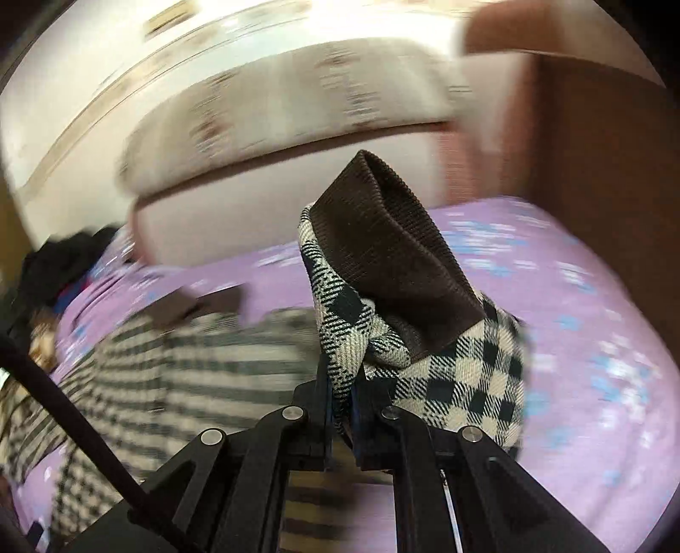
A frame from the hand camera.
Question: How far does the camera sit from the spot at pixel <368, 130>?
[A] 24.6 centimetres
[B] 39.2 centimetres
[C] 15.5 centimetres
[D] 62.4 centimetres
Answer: [B]

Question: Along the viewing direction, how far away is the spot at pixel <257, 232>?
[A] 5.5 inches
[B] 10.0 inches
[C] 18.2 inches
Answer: [C]

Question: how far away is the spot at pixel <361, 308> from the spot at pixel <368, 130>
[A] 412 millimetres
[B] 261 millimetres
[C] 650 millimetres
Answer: [A]

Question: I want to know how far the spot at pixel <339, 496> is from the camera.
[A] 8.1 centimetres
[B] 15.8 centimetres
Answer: [B]

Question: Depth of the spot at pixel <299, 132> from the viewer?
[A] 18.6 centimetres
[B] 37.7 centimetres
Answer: [B]

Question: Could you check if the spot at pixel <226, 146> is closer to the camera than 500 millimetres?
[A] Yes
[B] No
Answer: [A]

